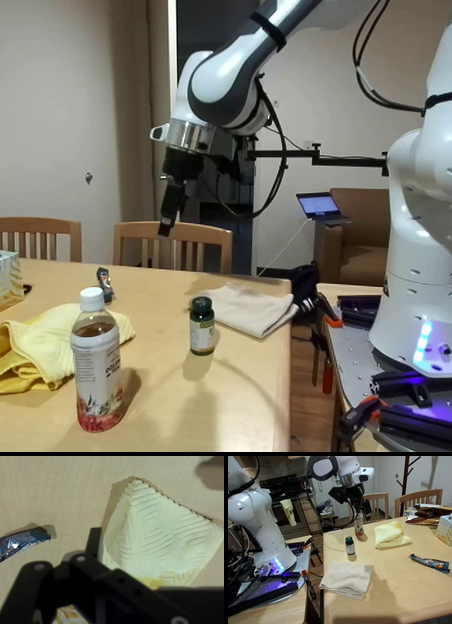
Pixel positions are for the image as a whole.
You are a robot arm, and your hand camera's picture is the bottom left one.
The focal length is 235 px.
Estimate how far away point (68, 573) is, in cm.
11.1
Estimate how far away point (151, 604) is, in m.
0.078
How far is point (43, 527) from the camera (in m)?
0.441
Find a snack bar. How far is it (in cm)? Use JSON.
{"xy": [8, 548], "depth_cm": 43.8}
